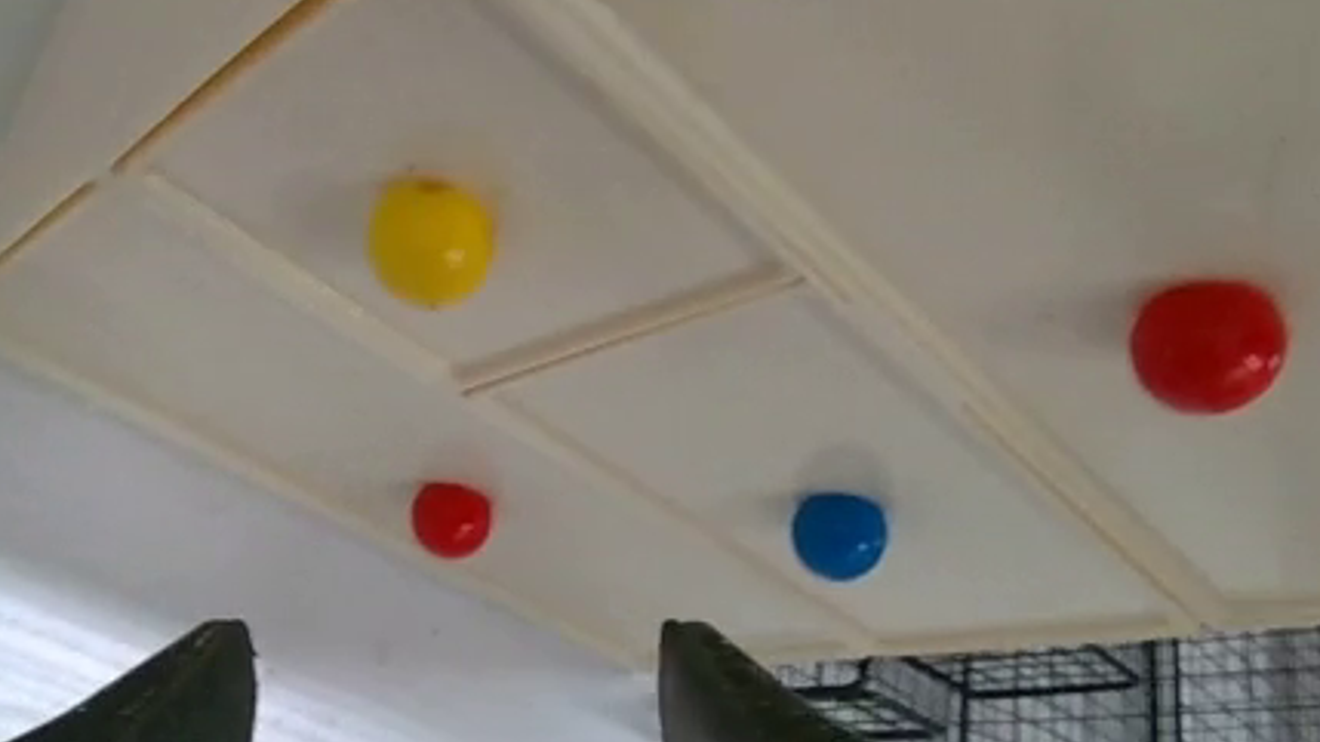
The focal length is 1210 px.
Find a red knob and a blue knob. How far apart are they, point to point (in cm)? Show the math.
Red knob: pixel (1207, 340), depth ≈ 15.9 cm
Blue knob: pixel (838, 528), depth ≈ 23.9 cm
Difference across the image ≈ 3.7 cm
Depth difference = 23.9 - 15.9 = 8.0 cm
Distance = √(difference across the image² + depth difference²) = √(3.7² + 8.0²) = 8.8 cm
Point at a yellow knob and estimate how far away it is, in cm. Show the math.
Pixel: (429, 226)
Opposite edges: (432, 180), (432, 306)
Span in the image = 306 - 180 = 126 px
Real span ≈ 1.8 cm
Depth = focal length · real span / span in the image = 1210 · 1.8 / 126 = 17.3 cm
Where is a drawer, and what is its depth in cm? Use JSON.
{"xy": [127, 303], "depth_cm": 22.1}
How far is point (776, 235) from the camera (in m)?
0.165
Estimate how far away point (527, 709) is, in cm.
34.1
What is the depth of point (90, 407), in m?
0.264
